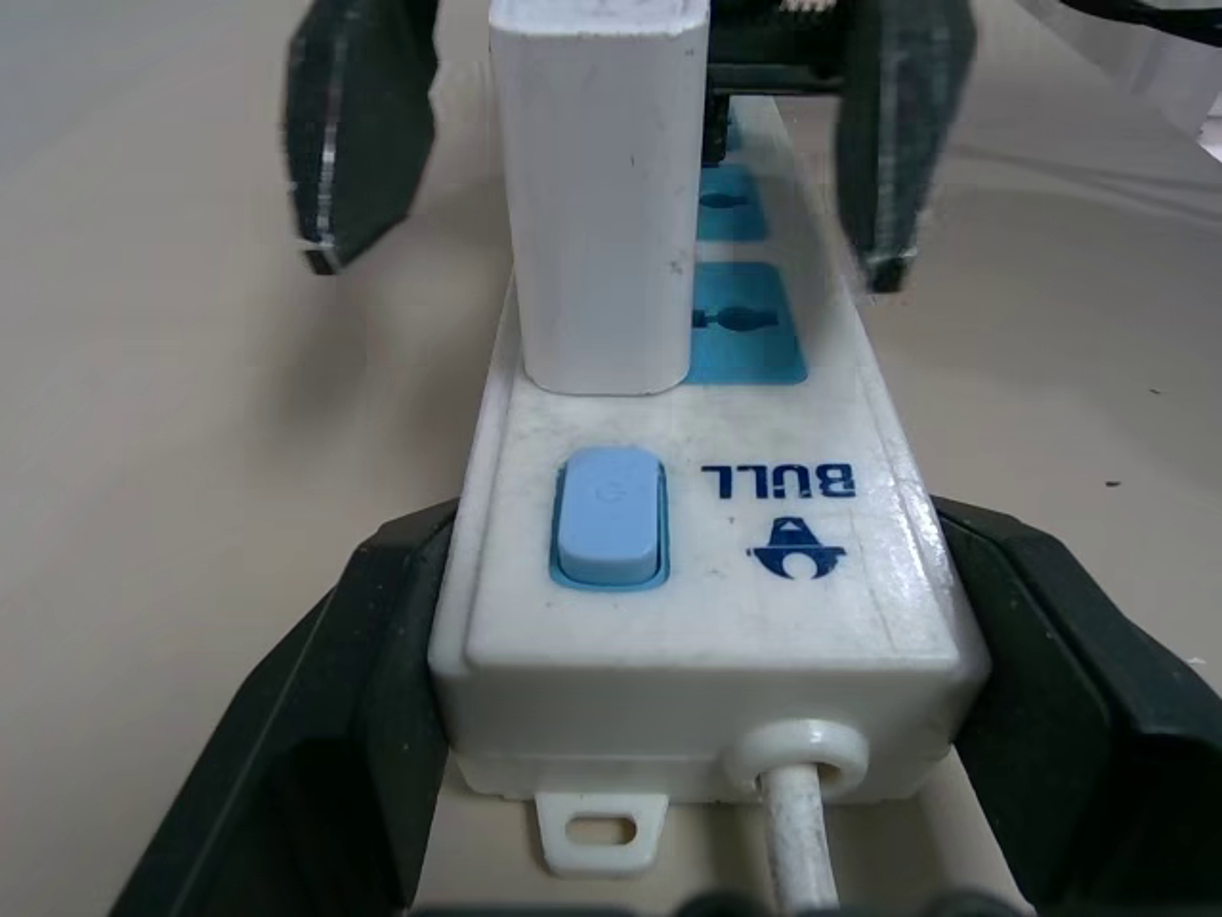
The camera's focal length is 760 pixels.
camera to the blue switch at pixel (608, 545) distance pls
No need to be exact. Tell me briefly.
In this image, the depth of the blue switch at pixel (608, 545) is roughly 8 centimetres.
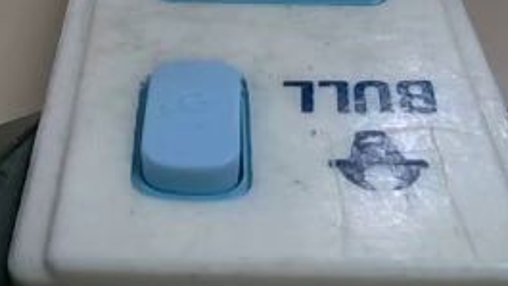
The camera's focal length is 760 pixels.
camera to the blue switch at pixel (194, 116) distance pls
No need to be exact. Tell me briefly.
In this image, the depth of the blue switch at pixel (194, 116) is roughly 8 centimetres.
